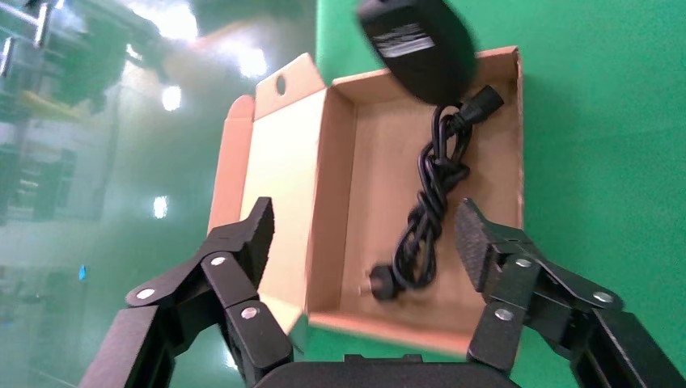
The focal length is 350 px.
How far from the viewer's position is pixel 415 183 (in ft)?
1.08

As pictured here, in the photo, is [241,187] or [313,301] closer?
[313,301]

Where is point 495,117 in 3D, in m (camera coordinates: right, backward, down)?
(0.131, -0.303, -0.070)

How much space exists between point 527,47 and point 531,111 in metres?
0.06

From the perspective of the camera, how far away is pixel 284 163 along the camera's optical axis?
38.5 cm

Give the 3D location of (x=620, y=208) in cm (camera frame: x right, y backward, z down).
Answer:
(20.1, -25.4, 0.8)

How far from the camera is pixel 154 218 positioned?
0.53 m

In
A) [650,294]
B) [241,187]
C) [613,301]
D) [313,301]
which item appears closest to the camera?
[613,301]

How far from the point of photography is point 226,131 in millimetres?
462

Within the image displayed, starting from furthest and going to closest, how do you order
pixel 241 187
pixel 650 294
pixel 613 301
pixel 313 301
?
pixel 241 187
pixel 313 301
pixel 650 294
pixel 613 301

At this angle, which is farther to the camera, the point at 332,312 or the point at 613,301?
the point at 332,312

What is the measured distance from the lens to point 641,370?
0.252ft

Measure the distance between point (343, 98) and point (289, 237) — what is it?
15.3 cm

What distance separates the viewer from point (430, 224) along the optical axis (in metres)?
0.30

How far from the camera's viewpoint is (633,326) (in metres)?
0.09

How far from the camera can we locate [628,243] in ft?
0.81

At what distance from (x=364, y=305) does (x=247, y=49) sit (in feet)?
1.24

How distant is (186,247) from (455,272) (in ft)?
1.17

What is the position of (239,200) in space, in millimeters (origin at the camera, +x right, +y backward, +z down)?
(-132, -447, 3)

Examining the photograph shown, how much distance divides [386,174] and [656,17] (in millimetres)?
238

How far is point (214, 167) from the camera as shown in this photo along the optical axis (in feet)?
1.56

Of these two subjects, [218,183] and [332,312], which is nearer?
[332,312]
